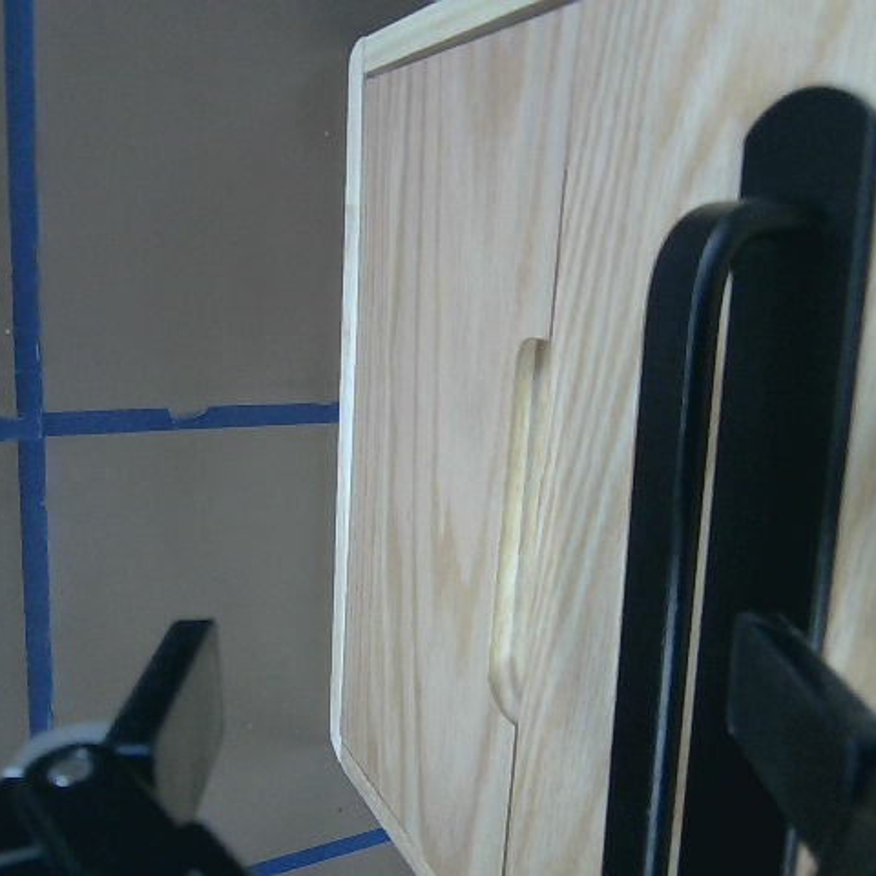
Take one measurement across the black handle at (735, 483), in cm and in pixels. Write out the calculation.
True size: about 3.9 cm
Edges: (634, 472), (839, 495)
Apparent size = sqrt((839 - 634)^2 + (495 - 472)^2) = 206 px
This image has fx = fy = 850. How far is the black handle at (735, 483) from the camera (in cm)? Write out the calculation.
Depth = focal length * true size / apparent size = 850 * 3.9 / 206 = 16.1 cm
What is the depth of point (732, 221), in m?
0.153
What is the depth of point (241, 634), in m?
0.398
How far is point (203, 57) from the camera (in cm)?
33.4
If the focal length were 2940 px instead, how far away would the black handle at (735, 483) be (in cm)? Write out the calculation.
Depth = focal length * true size / apparent size = 2940 * 3.9 / 206 = 55.7 cm
